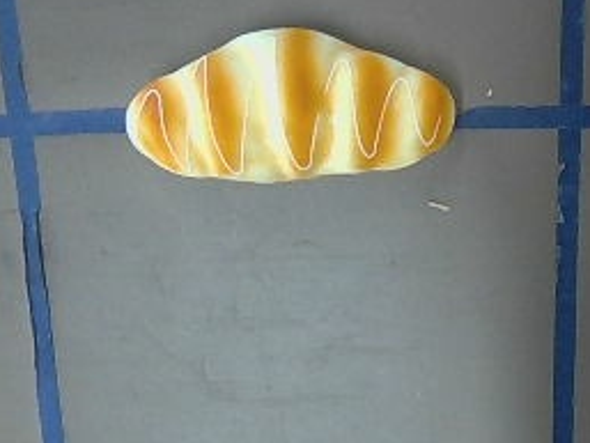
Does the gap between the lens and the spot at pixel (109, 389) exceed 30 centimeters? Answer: yes
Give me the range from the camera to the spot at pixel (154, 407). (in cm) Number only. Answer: 50.6
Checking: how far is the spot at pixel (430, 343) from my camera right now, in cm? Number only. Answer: 48.1
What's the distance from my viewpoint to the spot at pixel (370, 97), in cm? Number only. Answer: 43.8
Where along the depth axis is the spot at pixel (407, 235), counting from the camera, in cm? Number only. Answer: 47.4
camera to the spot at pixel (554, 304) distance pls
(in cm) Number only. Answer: 47.0
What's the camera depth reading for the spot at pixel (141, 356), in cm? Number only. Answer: 50.2
